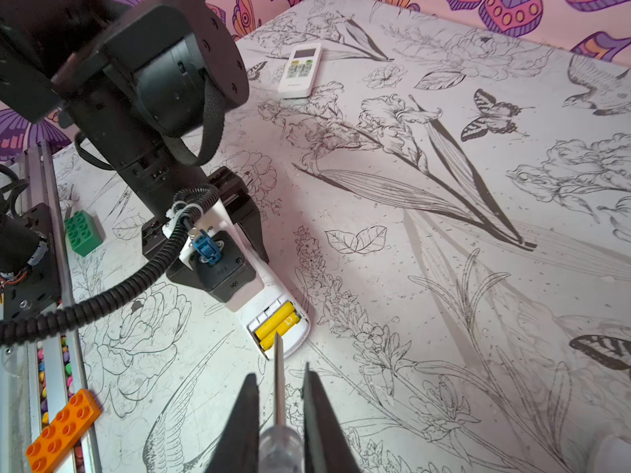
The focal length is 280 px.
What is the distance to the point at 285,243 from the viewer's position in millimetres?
328

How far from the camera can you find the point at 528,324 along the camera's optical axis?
0.856 feet

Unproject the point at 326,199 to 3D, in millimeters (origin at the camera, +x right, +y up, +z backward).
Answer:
(11, 43, -352)

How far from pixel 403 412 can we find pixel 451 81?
0.406 metres

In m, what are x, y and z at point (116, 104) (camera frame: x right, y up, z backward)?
(-0.137, 0.085, -0.176)

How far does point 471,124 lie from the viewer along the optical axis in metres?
0.381

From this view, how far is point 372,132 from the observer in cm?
39.9

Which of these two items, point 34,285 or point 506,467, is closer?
point 506,467

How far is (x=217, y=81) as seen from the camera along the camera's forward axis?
16.0 centimetres

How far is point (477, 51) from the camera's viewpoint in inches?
17.83

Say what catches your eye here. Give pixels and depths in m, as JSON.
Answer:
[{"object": "batteries", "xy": [278, 323], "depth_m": 0.251}, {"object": "screwdriver", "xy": [278, 451], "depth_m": 0.065}]

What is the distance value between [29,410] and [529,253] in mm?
521

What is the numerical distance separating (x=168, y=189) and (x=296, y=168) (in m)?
0.202

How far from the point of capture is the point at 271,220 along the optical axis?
0.348 meters

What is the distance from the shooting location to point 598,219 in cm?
29.9

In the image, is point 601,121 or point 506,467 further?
point 601,121

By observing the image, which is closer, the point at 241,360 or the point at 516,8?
the point at 241,360

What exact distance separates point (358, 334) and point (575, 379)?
0.156m
